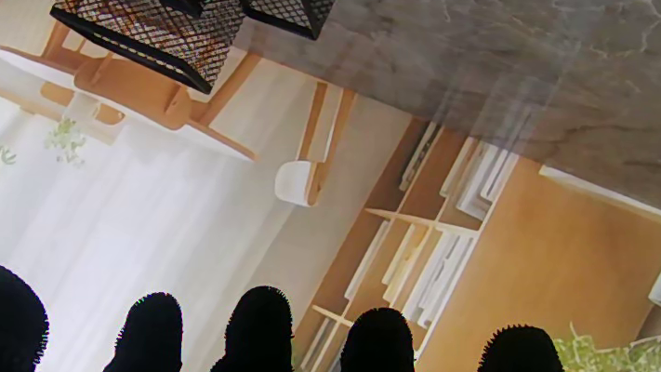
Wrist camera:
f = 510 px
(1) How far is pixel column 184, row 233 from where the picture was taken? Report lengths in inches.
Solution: It's 20.6 inches away.
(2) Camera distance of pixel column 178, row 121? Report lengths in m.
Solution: 0.568 metres from the camera.
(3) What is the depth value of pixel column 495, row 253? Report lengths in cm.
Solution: It's about 51.2 centimetres away.
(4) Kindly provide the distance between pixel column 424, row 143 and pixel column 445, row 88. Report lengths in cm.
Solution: It's about 10.6 centimetres.
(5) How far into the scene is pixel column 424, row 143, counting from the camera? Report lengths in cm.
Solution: It's 55.0 centimetres away.
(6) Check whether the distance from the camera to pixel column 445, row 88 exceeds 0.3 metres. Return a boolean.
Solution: true
